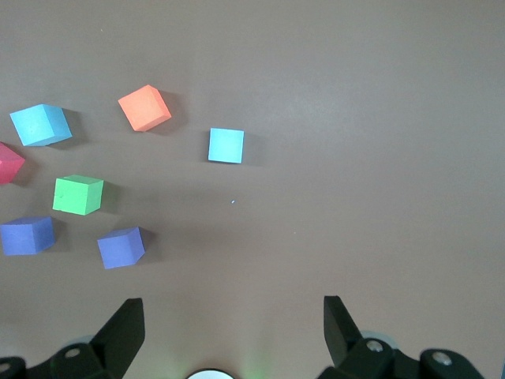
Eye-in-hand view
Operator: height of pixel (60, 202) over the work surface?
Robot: ~0.061 m
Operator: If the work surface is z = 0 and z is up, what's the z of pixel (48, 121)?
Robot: ~0.059 m
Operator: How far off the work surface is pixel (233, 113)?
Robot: ~0.000 m
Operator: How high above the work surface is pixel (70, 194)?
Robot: ~0.061 m
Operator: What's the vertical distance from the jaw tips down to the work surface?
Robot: ~0.469 m
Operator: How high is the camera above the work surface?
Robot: ~0.621 m
